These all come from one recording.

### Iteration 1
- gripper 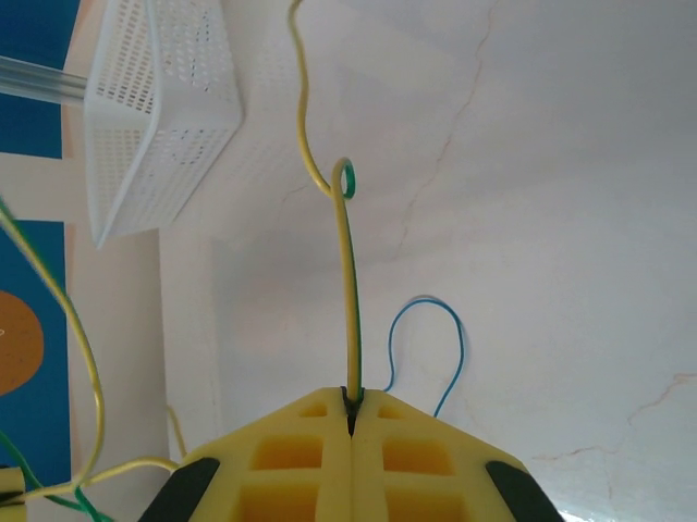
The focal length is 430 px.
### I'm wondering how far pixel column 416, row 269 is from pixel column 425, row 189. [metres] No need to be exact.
around 0.05 m


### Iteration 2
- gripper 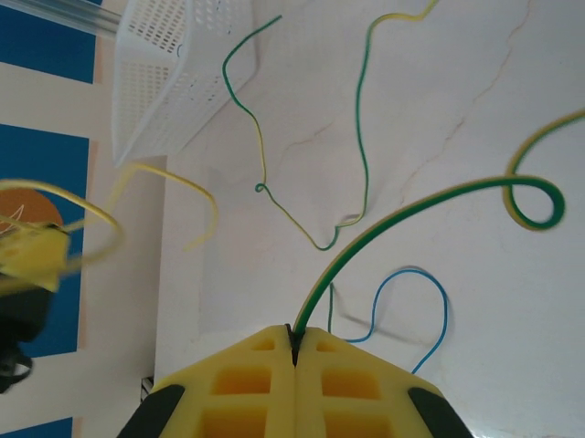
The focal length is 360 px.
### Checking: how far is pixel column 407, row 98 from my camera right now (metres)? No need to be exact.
around 0.26 m

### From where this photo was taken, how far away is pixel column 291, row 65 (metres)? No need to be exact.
around 0.38 m

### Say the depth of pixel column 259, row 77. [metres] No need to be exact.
around 0.43 m

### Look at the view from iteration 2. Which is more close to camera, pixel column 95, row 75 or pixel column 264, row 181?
pixel column 264, row 181


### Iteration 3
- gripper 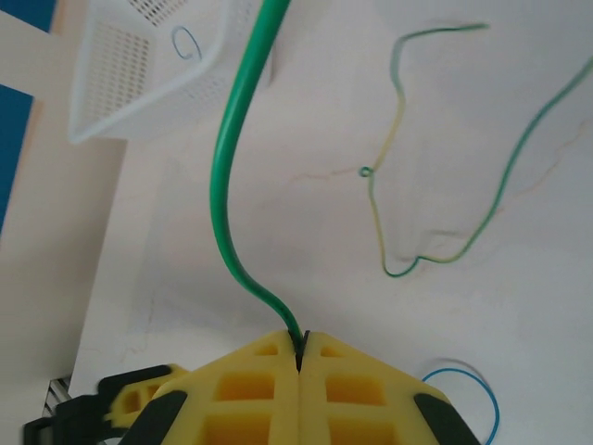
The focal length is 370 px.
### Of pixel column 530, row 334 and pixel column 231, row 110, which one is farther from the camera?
pixel column 530, row 334

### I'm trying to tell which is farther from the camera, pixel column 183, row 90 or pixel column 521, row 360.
pixel column 183, row 90

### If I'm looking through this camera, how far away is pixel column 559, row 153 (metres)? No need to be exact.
around 0.23 m


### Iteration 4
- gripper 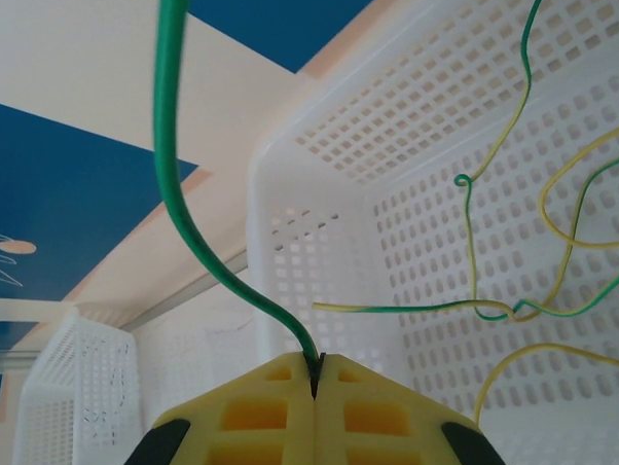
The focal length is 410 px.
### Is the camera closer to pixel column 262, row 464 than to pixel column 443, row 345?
yes

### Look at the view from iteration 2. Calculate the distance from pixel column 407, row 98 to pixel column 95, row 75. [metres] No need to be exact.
around 0.67 m

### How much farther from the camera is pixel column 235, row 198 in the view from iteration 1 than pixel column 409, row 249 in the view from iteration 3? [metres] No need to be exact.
0.20 m


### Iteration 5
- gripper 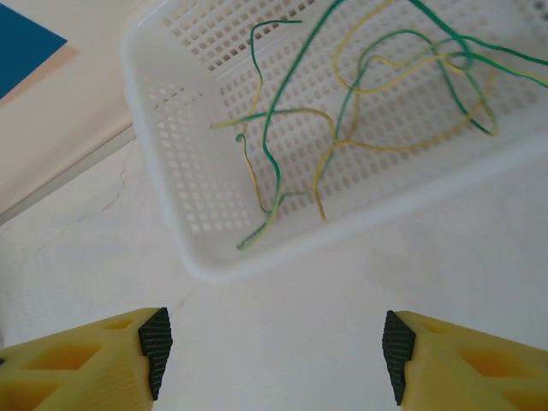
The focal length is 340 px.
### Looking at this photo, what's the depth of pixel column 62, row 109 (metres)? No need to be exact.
around 0.39 m

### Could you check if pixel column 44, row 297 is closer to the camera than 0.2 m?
no

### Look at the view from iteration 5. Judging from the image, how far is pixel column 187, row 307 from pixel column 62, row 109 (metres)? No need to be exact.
around 0.28 m

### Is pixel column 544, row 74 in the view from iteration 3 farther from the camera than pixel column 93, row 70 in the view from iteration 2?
no

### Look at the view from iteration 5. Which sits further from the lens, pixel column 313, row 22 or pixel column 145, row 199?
pixel column 145, row 199

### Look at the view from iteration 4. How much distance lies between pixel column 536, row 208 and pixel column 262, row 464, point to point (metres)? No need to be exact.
around 0.25 m

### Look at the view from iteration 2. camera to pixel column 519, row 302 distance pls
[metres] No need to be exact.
around 0.19 m

